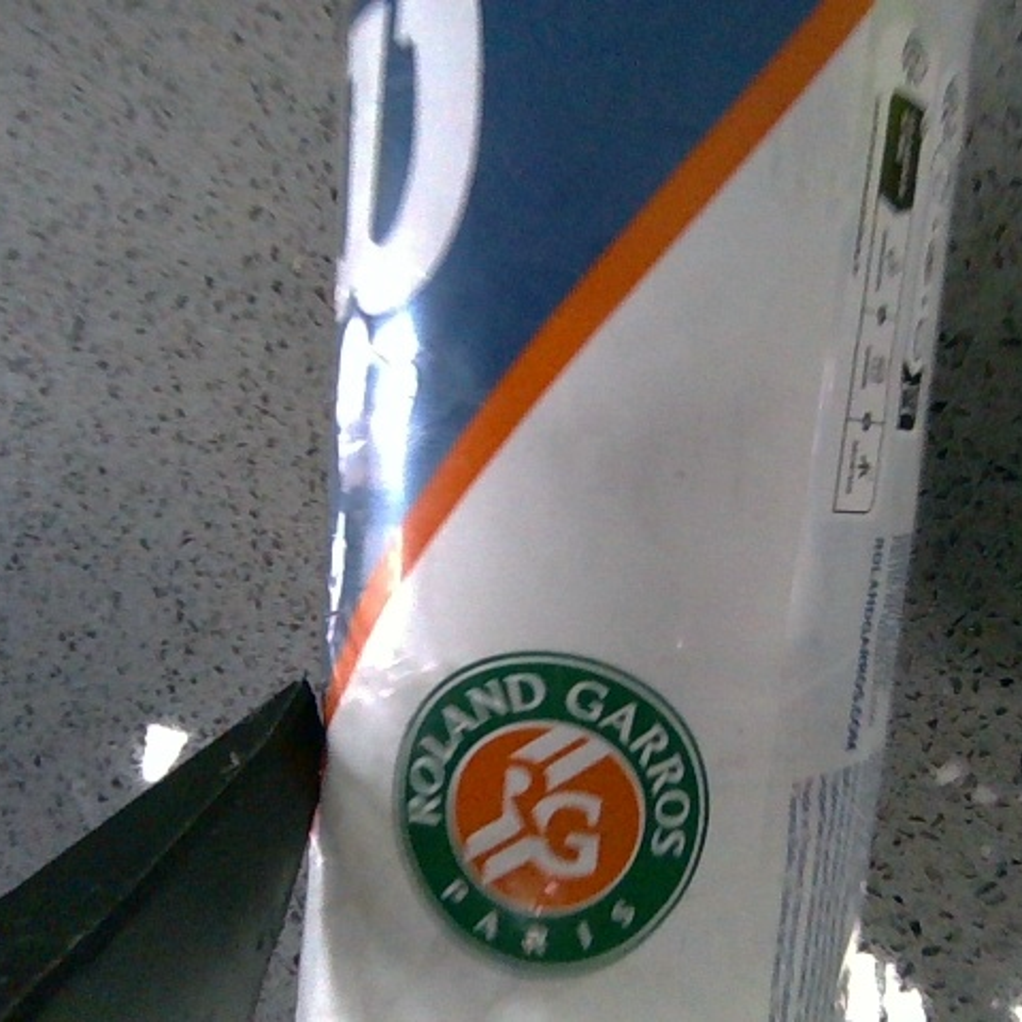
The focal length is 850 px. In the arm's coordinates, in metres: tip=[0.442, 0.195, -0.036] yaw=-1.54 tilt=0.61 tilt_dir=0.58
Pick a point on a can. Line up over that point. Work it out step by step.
Can: pixel (631, 426)
Where the gripper would land: (655, 711)
Offset right in the picture: about 0.004 m
Offset up in the picture: about 0.031 m
Picture right, in the arm's axes = (cos(yaw), sin(yaw)) = (cos(-1.54), sin(-1.54)) = (0.031, -1.000)
Picture up, in the arm's axes = (-sin(yaw), cos(yaw)) = (1.000, 0.031)
Move = offset right * picture right + offset up * picture up = 0.004 * (0.031, -1.000) + 0.031 * (1.000, 0.031) = (0.031, -0.003) m
New position = tip + move = (0.442, 0.195) + (0.031, -0.003) = (0.473, 0.192) m
Length of the move = sqrt(0.031^2 + (-0.003)^2) = 0.031 m
Lined up before the move (within 0.02 m)? 0.031 >= 0.02, so no
